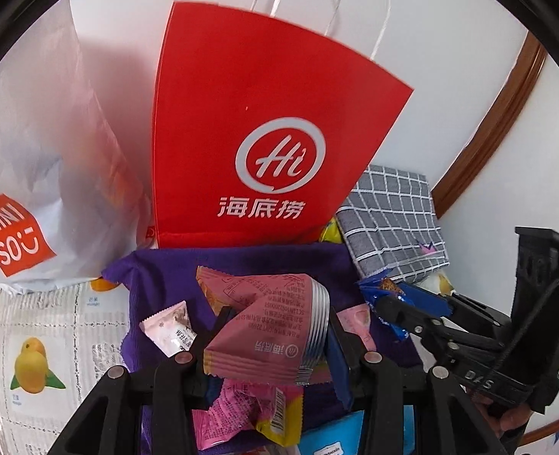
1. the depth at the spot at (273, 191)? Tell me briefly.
Estimated at 0.240 m.
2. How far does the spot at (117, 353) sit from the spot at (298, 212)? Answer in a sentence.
I get 0.258 m.
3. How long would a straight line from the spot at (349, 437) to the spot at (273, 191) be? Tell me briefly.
About 0.251 m.
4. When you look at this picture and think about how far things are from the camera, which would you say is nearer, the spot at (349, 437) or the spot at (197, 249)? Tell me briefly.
Closer: the spot at (349, 437)
